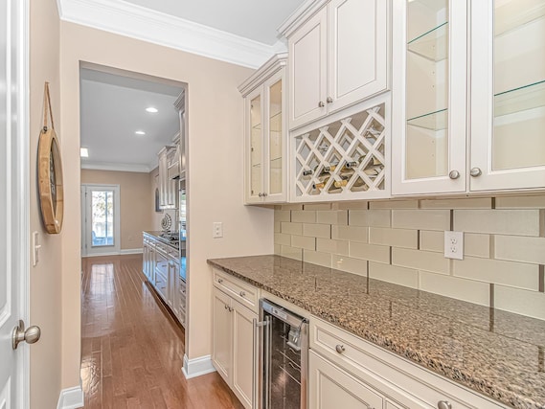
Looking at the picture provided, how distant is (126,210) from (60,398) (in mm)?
7312

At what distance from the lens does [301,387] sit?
132 cm

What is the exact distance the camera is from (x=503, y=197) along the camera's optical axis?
123 centimetres

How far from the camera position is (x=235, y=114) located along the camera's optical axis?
2.47 metres

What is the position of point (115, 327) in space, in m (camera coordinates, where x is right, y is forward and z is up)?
(-1.79, 3.17, -1.40)

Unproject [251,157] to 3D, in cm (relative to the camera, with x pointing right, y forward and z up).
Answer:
(-18, 242, 40)

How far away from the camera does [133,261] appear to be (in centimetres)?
730

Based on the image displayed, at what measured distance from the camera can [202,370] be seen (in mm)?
2292

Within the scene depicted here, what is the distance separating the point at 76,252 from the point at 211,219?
38.3 inches

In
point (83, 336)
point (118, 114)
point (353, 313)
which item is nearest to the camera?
point (353, 313)

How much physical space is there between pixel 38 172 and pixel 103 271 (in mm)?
5733

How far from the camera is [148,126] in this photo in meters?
4.50

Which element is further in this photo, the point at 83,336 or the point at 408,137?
the point at 83,336

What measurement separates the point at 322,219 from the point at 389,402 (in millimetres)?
1297

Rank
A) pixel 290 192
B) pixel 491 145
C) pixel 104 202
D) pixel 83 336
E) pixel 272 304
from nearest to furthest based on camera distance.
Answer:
1. pixel 491 145
2. pixel 272 304
3. pixel 290 192
4. pixel 83 336
5. pixel 104 202

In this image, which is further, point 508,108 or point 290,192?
point 290,192

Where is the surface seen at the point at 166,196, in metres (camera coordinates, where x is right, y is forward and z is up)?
(-2.14, 5.65, 0.15)

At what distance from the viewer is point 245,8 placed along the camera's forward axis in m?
2.04

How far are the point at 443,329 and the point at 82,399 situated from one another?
2.29 m

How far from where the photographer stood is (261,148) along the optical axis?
2293mm

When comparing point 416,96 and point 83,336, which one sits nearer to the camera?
point 416,96

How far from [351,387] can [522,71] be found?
4.06ft

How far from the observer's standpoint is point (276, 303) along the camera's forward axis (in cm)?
154
